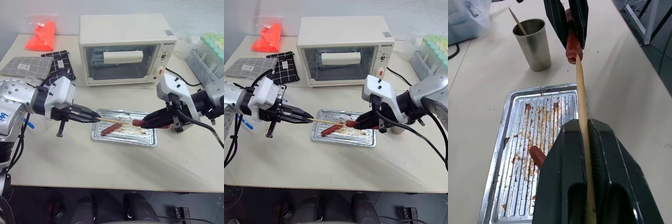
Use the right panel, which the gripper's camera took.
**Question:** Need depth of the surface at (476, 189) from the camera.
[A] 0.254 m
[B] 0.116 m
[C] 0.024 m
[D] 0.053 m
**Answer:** [A] 0.254 m

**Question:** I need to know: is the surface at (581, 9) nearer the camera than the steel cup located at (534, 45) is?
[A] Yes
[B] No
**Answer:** [A] Yes

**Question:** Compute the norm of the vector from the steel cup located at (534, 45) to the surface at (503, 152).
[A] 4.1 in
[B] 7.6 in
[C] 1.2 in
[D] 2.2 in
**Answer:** [B] 7.6 in

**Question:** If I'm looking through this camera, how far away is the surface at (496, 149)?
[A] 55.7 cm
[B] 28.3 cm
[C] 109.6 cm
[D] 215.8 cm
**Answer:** [B] 28.3 cm

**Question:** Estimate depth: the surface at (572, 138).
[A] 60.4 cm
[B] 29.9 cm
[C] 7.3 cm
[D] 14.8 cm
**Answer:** [C] 7.3 cm

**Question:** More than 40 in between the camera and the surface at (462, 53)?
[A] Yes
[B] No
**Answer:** [B] No

